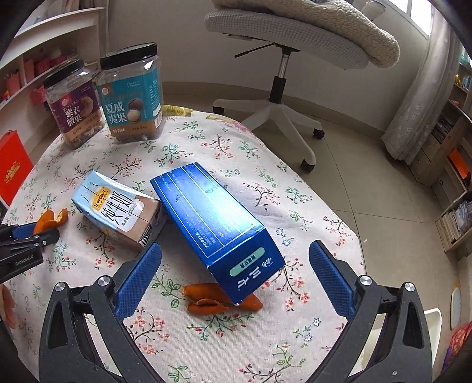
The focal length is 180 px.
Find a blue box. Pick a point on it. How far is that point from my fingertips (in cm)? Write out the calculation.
Where the fingertips would meet: at (237, 242), depth ≈ 12.9 cm
Blue box: at (235, 246), depth ≈ 12.9 cm
Ahead = object depth - fingertip depth = 12.9 - 12.9 = 0.0 cm
Right of the fingertips ≈ -0.2 cm
Down from the fingertips ≈ 0.3 cm
Straight-line distance = sqrt(ahead^2 + right^2 + down^2) = sqrt(0.0^2 + (-0.2)^2 + 0.3^2) = 0.4 cm
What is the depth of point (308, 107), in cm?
102.0
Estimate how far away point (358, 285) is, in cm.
6.0
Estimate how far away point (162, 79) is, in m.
0.961
